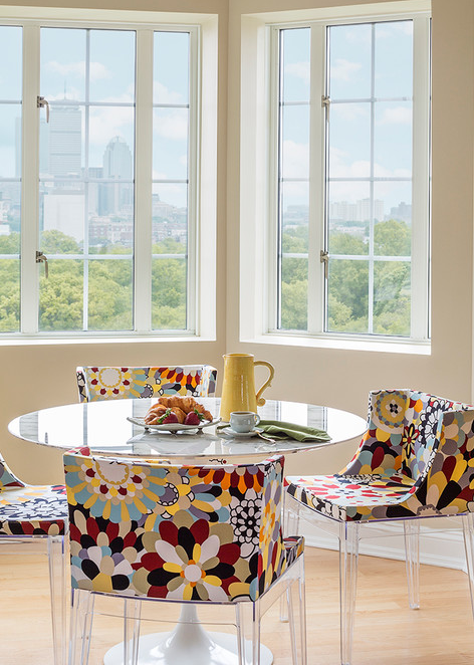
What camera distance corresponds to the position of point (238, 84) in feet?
15.0

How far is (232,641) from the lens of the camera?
3.35 m

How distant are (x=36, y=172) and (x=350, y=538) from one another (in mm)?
2296

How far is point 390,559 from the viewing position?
4.34 m

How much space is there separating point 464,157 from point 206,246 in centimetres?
126

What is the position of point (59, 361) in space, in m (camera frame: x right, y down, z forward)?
(-0.77, 0.12, 4.51)

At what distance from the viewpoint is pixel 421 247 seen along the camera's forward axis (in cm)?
442

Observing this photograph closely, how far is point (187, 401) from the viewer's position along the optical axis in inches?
121

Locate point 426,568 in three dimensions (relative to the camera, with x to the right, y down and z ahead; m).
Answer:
(0.79, 0.98, 4.24)

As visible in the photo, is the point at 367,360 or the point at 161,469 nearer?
the point at 161,469

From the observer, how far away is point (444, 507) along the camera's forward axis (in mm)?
3325

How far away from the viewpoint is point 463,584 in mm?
4013

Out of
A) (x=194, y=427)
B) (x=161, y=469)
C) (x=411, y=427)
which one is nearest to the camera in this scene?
(x=161, y=469)

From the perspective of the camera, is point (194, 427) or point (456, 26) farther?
point (456, 26)

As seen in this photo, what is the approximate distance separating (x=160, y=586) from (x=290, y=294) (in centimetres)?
243

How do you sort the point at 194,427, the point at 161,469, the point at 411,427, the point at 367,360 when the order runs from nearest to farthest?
1. the point at 161,469
2. the point at 194,427
3. the point at 411,427
4. the point at 367,360

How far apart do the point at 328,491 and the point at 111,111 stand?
7.05ft

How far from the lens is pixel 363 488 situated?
354 centimetres

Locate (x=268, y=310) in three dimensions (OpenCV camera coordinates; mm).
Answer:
(149, -101, 4782)

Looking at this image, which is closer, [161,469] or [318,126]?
[161,469]

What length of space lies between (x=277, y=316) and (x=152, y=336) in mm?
590

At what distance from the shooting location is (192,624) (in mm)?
3282

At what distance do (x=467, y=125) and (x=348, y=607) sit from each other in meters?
2.01
